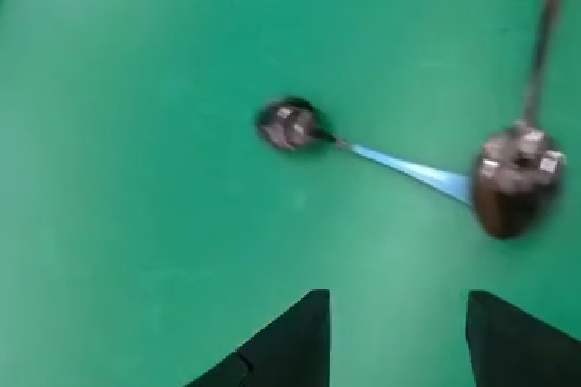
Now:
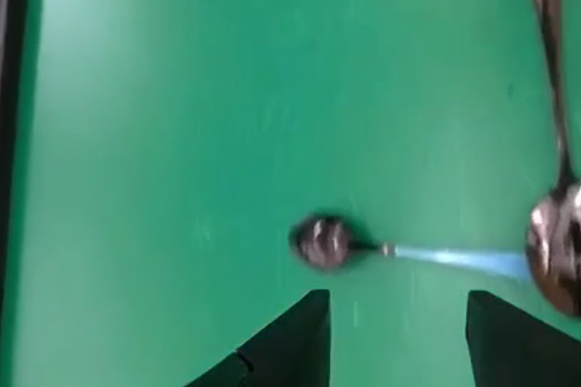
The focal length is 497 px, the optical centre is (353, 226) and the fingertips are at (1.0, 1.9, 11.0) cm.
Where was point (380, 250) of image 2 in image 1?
[339, 141]
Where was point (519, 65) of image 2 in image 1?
[513, 9]
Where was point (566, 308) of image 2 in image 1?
[493, 230]
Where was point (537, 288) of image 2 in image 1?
[473, 208]
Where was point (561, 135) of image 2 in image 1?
[534, 86]
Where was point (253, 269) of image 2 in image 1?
[211, 136]
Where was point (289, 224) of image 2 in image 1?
[257, 102]
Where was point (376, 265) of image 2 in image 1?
[332, 154]
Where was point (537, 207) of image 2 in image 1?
[492, 140]
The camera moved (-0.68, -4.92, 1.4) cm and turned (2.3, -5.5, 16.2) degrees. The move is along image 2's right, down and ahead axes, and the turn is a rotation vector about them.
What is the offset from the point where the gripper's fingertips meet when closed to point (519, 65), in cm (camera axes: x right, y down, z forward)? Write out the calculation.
Match in image 1: (513, 9)
Lens distortion: small
Corrected for the turn = (513, 9) rotated by (-2.3, 5.5, -16.2) degrees = (497, -17)
Disparity in y = -17 − 65 = -82 px
Pixels from centre = -17 − 226 = -243 px
Depth = (focal length × move down − pixels from centre × move ahead) ÷ disparity = (497 × (-4.92) − (-243) × 1.4) ÷ (-82) = (-2445.24 − (-340.2)) ÷ (-82) = -2105.04 ÷ (-82) = 25.7 cm
Right of the camera = (x − centre x) × depth ÷ focal length = (519 − 353) × 25.7 ÷ 497 = 8.6 cm
Down from the camera = (y − centre y) × depth ÷ focal length = (65 − 226) × 25.7 ÷ 497 = -8.3 cm
From the fingertips = (right, down, depth) − fingertips = (8.6, -8.3, 25.7) − (1.0, 1.9, 11.0) = (7.6, -10.2, 14.7) cm
Between the fingers? no
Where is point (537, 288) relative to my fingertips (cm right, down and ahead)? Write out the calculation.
Match in image 1: (473, 208)
Lens distortion: small
Corrected for the turn = (473, 208) rotated by (-2.3, 5.5, -16.2) degrees = (517, 187)
Disparity in y = 187 − 288 = -101 px
Pixels from centre = 187 − 226 = -39 px
Depth = (focal length × move down − pixels from centre × move ahead) ÷ disparity = (497 × (-4.92) − (-39) × 1.4) ÷ (-101) = (-2445.24 − (-54.6)) ÷ (-101) = -2390.64 ÷ (-101) = 23.7 cm
Right of the camera = (x − centre x) × depth ÷ focal length = (537 − 353) × 23.7 ÷ 497 = 8.8 cm
Down from the camera = (y − centre y) × depth ÷ focal length = (288 − 226) × 23.7 ÷ 497 = 3.0 cm
From the fingertips = (right, down, depth) − fingertips = (8.8, 3.0, 23.7) − (1.0, 1.9, 11.0) = (7.8, 1.1, 12.7) cm
Between the fingers? no
